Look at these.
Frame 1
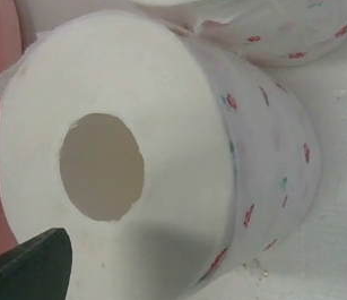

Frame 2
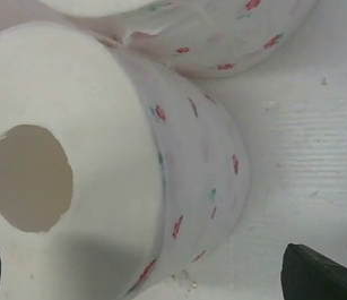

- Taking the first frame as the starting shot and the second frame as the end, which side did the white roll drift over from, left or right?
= right
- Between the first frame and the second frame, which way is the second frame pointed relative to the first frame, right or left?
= right
